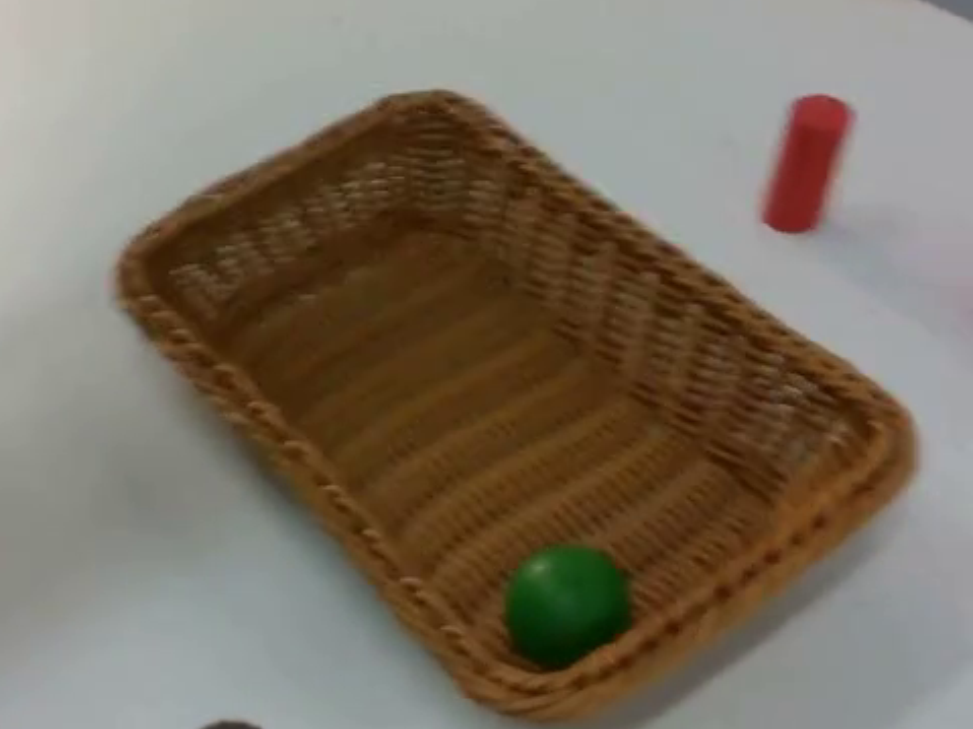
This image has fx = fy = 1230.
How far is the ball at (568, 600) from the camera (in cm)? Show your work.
Actual size ≈ 4.4 cm
Endpoints: (509, 637), (620, 569)
Size in pixels = √((620 − 509)² + (637 − 569)²) = 130 px
Distance = focal length × actual size / size in pixels = 1230 × 4.4 / 130 = 41.6 cm
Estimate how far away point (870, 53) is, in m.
0.72
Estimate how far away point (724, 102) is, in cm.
69.2
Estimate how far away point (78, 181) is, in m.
0.67
